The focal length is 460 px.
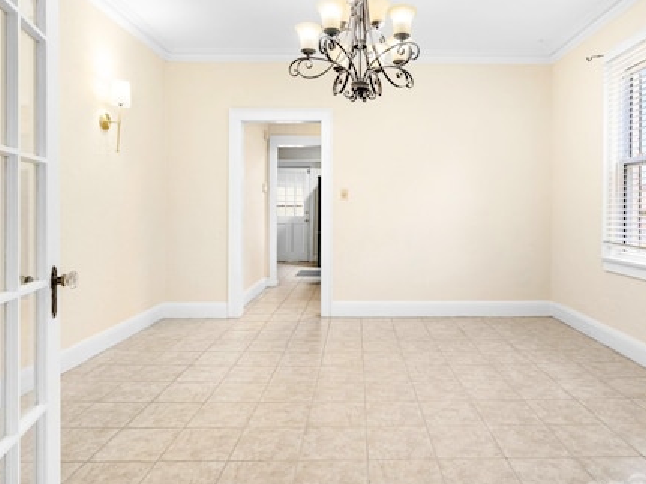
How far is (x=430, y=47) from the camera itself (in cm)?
424

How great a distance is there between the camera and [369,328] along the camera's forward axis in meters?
4.22

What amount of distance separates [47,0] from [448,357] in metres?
3.06

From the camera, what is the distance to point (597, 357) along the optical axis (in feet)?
10.7

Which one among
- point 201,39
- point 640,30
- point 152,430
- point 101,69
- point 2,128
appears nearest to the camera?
point 2,128

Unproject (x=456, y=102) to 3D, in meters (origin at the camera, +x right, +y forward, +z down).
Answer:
(1.35, 4.45, -1.40)

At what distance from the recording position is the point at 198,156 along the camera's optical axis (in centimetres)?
469

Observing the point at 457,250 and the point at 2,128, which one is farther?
the point at 457,250

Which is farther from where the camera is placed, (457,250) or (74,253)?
(457,250)

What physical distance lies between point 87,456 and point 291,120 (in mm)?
3314

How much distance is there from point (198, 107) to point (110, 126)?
117cm

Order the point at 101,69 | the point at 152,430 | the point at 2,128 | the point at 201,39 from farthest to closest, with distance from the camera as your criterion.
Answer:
the point at 201,39 > the point at 101,69 > the point at 152,430 > the point at 2,128

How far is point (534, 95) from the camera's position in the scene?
438 cm

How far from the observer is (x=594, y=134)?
11.8 feet

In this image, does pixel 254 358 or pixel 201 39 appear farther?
pixel 201 39

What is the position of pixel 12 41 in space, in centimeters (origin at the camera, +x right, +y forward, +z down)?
(-72, 113, -47)

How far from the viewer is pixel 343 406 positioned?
2.58 meters

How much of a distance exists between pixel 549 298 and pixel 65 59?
454 centimetres

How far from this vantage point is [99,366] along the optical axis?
339 centimetres

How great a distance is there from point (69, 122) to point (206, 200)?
1.64 m

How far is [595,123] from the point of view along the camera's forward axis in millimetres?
3568

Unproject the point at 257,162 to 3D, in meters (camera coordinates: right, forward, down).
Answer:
(-0.83, 6.06, -1.04)

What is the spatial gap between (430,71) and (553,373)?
118 inches
